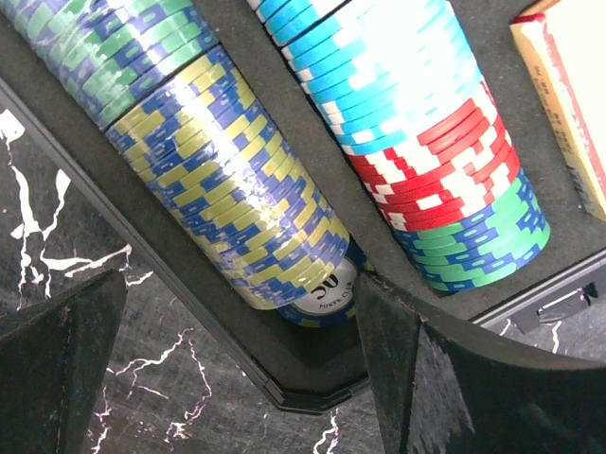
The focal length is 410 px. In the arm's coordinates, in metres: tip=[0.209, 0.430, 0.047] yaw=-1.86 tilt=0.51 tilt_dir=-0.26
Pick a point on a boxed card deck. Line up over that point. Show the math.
Boxed card deck: at (596, 105)
Where the gripper would land: (236, 279)
Offset right in the picture ~ 0.094 m
Offset up in the picture ~ 0.062 m
Picture right, in the arm's axes = (cos(yaw), sin(yaw)) = (cos(-1.86), sin(-1.86)) = (-0.285, -0.958)
Picture up, in the arm's axes = (-sin(yaw), cos(yaw)) = (0.958, -0.285)
Move = offset right * picture right + offset up * picture up = 0.094 * (-0.285, -0.958) + 0.062 * (0.958, -0.285) = (0.033, -0.108) m
Goal = tip + move = (0.209, 0.430) + (0.033, -0.108) = (0.242, 0.322) m
Distance to move = sqrt(0.033**2 + (-0.108)**2) = 0.113 m
Lined up before the move (within 0.02 m)? 0.113 >= 0.02, so no
